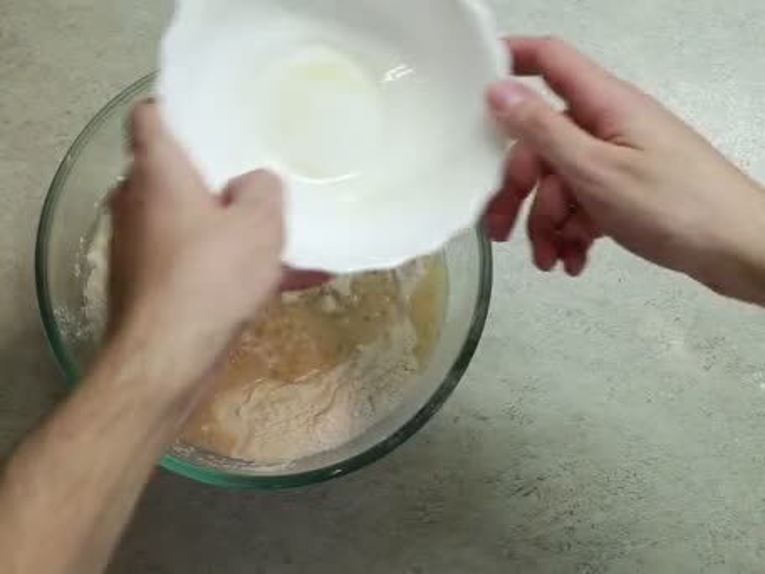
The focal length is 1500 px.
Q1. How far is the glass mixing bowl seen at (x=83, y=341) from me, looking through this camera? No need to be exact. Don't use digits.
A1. Eighty-four centimetres.

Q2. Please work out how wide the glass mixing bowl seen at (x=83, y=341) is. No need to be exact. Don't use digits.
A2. Twenty-four centimetres.

